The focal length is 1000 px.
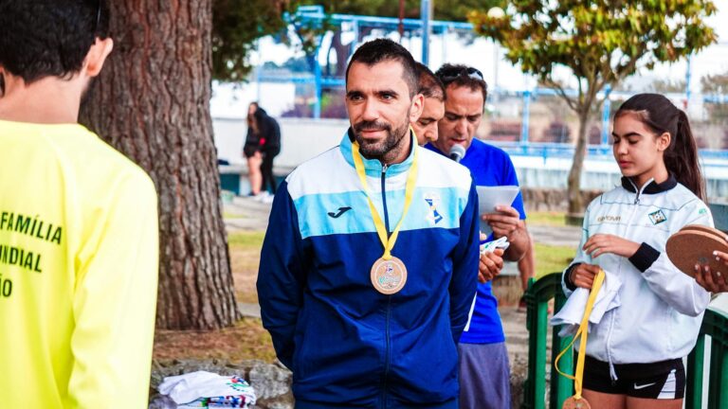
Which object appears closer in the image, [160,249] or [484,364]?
[484,364]

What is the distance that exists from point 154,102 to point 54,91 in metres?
4.77

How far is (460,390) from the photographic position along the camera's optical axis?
3838 millimetres

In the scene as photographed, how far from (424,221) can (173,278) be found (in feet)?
13.7

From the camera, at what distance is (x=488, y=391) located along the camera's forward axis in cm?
386

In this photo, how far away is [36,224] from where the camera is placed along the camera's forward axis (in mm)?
2012

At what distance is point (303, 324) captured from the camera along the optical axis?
304cm

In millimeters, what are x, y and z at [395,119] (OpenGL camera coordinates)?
(97, 260, -3066)

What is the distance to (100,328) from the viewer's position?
196 centimetres

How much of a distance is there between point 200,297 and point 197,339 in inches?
12.8

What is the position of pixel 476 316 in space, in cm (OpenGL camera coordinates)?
(43, -43, -382)

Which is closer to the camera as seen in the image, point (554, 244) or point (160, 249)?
point (160, 249)

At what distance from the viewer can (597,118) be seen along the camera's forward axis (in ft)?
69.5

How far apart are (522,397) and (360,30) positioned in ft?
75.1

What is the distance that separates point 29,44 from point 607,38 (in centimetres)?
1469

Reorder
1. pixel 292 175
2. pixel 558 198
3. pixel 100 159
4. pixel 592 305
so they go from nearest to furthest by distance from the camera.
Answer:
pixel 100 159
pixel 292 175
pixel 592 305
pixel 558 198

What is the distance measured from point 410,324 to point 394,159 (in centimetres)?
51

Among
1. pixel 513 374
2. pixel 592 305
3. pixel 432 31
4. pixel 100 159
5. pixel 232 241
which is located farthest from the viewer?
pixel 432 31

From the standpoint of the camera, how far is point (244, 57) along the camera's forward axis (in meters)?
12.5

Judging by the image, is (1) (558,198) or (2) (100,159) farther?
(1) (558,198)

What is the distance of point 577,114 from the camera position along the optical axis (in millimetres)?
18375

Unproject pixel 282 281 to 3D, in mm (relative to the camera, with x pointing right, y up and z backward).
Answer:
(-247, -236, -3059)

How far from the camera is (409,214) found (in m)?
2.99
